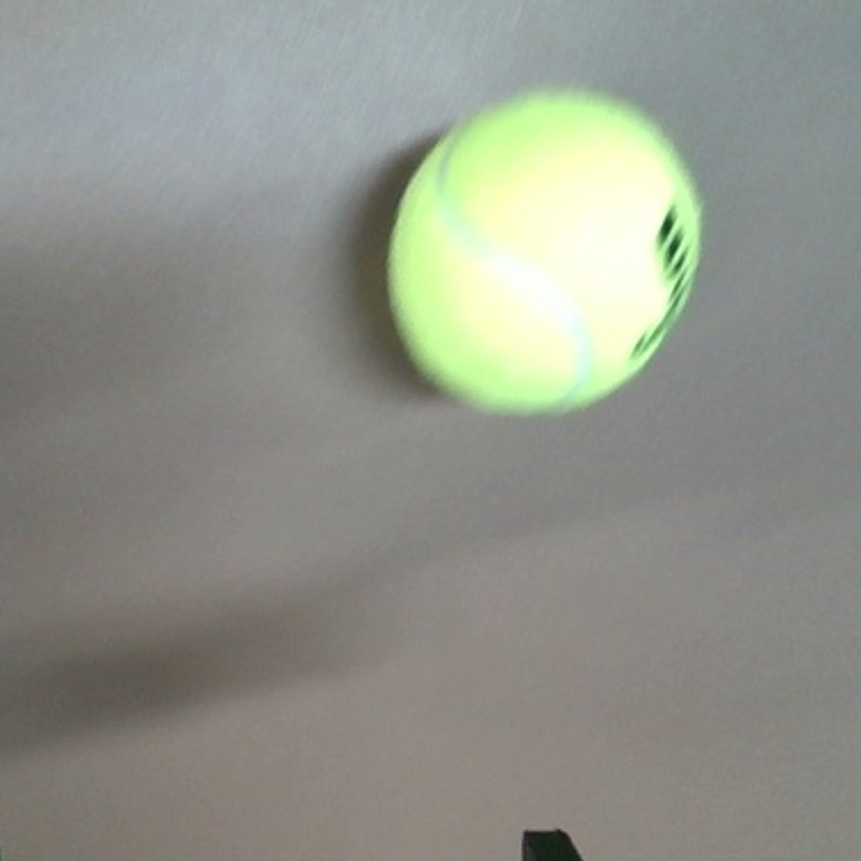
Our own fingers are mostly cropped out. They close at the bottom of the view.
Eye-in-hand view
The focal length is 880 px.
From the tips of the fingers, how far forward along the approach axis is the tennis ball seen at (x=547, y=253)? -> It's 2.5 cm.
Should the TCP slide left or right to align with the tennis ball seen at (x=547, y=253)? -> Going by the photo, right.
